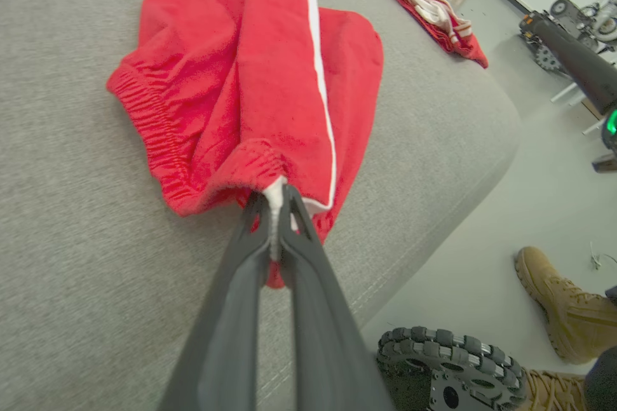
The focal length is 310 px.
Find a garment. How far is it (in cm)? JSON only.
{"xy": [272, 86], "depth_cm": 17.5}
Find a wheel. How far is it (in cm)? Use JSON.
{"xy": [448, 371], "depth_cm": 41.7}
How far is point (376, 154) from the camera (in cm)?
26.2
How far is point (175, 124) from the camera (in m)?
0.177
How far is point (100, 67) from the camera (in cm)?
18.9
